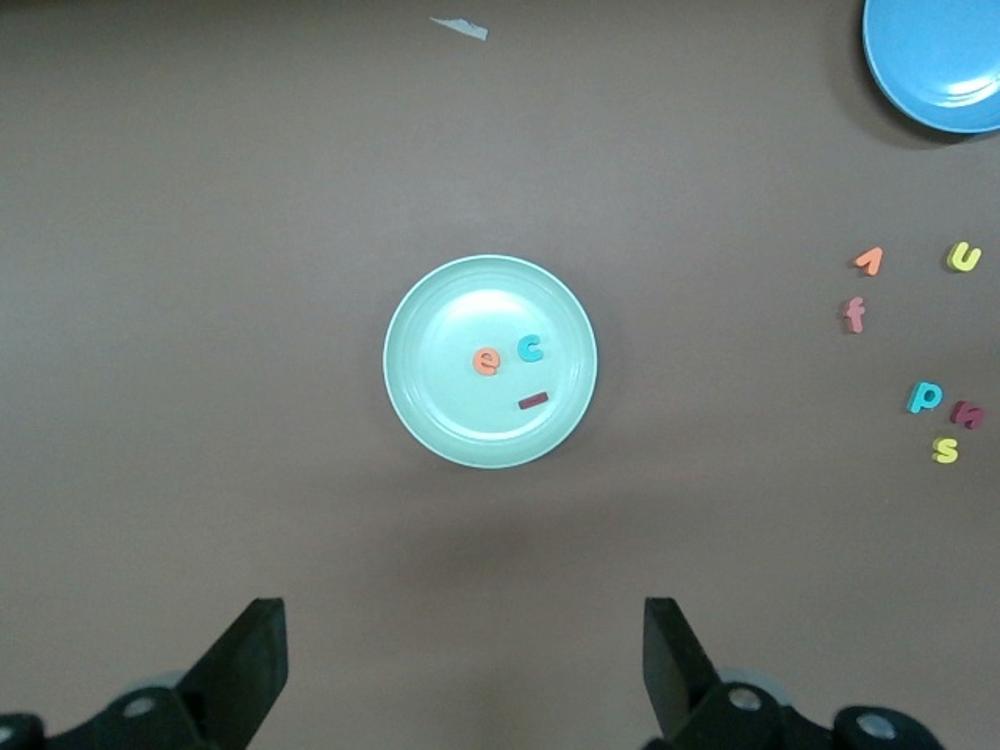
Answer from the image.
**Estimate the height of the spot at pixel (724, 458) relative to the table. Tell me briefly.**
It's 0.0 inches up.

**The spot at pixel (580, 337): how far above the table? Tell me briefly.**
It's 0.7 inches up.

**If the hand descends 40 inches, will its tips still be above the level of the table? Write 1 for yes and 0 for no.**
0.

